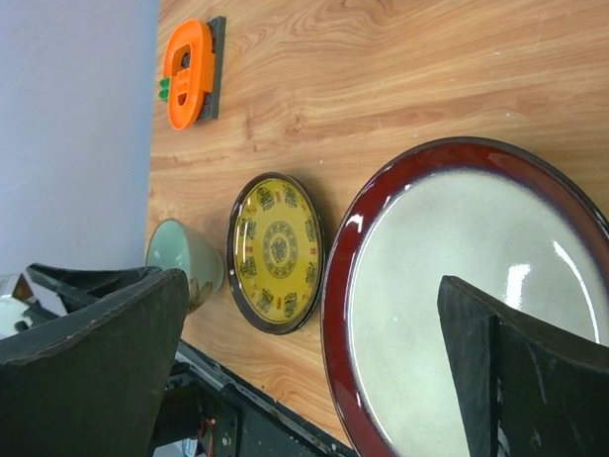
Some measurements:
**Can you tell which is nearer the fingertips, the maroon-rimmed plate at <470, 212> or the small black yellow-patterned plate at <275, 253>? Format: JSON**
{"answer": "maroon-rimmed plate"}

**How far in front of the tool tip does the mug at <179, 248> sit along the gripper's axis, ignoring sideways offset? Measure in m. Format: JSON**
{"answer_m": 0.204}

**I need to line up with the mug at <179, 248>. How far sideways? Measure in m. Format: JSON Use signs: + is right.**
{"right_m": -0.161}

